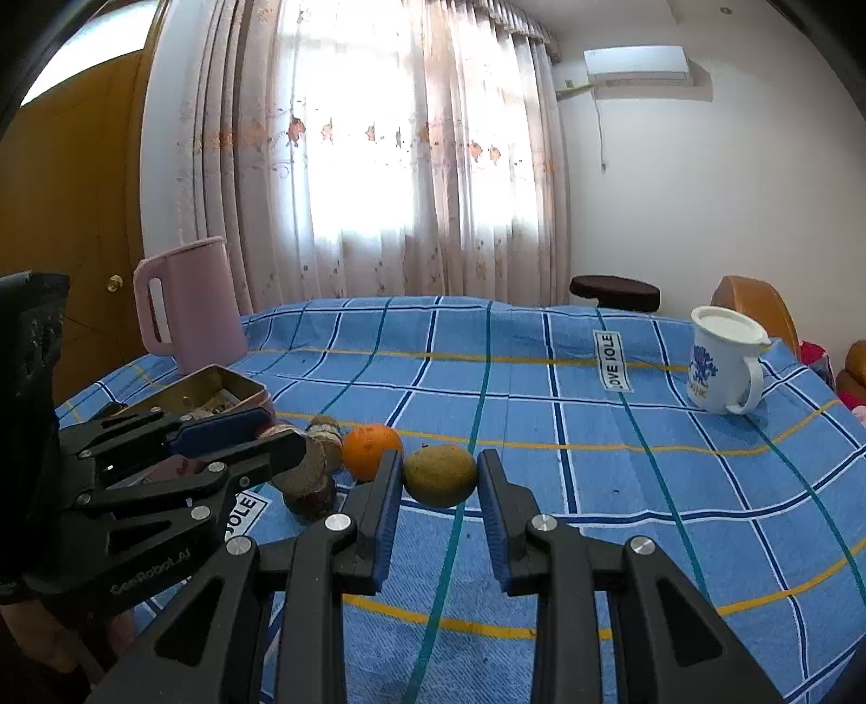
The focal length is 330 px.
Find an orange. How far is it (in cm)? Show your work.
Position in the image: (371, 450)
Edge pixels: (347, 470), (390, 427)
Apparent size = √((390 - 347)² + (470 - 427)²) = 61 px
True size ≈ 4.5 cm
Depth = focal length · true size / apparent size = 330 · 4.5 / 61 = 24.3 cm
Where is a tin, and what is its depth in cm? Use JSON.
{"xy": [241, 386], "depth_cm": 32.5}
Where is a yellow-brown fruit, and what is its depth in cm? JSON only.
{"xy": [441, 477], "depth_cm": 10.7}
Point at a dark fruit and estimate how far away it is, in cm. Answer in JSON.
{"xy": [313, 501], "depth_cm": 19.1}
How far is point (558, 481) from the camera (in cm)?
22.0
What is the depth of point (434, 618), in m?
0.136
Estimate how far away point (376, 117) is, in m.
1.084
